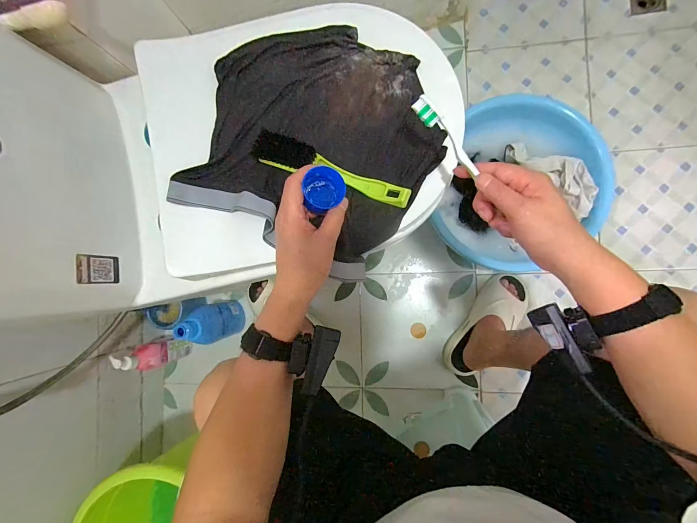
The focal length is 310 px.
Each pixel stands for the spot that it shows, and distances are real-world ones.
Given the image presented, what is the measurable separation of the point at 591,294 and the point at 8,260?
796 millimetres

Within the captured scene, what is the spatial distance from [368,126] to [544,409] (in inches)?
18.24

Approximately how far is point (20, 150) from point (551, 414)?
81.9cm

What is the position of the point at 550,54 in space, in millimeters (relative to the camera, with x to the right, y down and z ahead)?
(512, -525, 781)

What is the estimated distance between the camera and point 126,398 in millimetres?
772

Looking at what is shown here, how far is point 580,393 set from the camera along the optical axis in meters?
0.409

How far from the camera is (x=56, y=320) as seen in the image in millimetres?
605

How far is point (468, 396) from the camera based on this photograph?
2.543 feet

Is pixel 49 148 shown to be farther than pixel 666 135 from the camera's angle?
No

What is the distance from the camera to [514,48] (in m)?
0.791

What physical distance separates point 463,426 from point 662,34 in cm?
103.8

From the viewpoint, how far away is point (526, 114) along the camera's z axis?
672 millimetres

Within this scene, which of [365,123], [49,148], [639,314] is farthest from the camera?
[49,148]

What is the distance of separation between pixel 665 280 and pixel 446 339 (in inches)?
21.12

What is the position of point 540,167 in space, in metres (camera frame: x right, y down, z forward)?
(0.439, -0.214, 0.703)

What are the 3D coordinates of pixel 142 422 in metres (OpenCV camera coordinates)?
(-0.542, 0.424, 0.811)

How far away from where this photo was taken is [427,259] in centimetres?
81.4

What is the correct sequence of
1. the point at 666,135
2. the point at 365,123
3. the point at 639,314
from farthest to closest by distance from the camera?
the point at 666,135, the point at 365,123, the point at 639,314

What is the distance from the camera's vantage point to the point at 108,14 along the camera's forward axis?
46.6 cm

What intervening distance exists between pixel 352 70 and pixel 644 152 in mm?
792

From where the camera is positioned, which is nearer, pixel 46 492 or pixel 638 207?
pixel 46 492

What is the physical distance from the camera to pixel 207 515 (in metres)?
0.254

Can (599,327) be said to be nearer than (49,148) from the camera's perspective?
Yes
